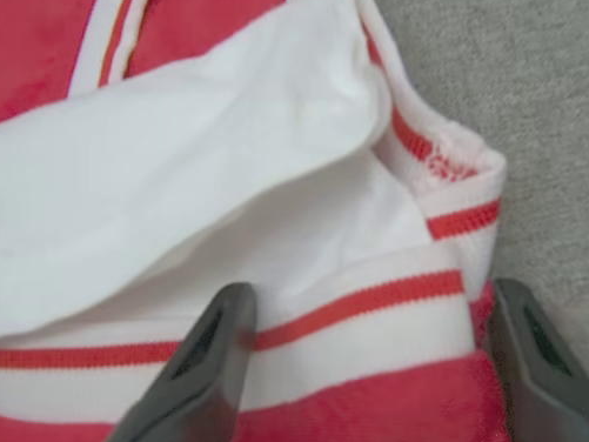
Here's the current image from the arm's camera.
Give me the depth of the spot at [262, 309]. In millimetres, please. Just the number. 100
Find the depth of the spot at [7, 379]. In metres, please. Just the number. 0.114
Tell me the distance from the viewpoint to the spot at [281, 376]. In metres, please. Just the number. 0.094
